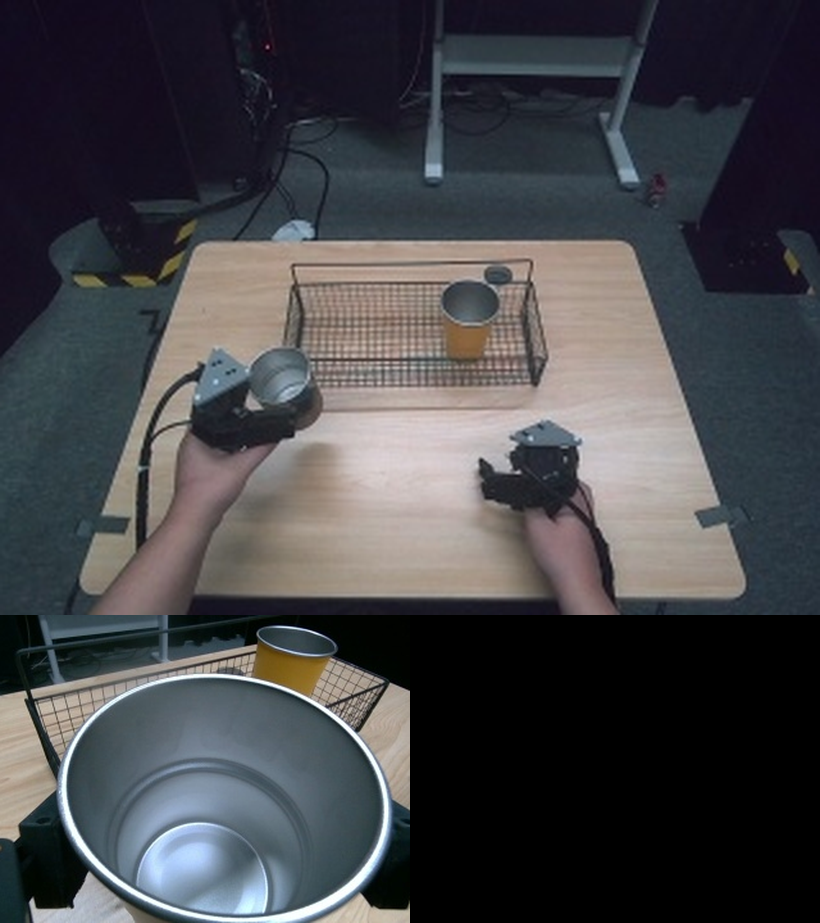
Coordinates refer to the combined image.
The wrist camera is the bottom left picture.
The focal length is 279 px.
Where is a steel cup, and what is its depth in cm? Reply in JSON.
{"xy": [224, 827], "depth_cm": 13.5}
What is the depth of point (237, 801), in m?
0.121
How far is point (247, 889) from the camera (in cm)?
11.3
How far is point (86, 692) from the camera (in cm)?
41.4
